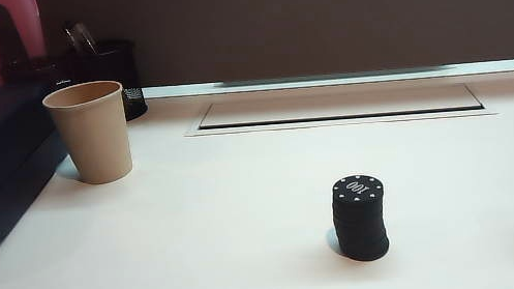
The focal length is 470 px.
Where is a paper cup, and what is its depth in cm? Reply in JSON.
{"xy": [85, 110], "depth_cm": 45.4}
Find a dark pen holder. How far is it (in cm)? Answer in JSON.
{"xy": [113, 63], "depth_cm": 62.5}
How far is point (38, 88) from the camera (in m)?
0.52
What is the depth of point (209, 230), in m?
0.41
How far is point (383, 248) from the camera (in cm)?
35.7
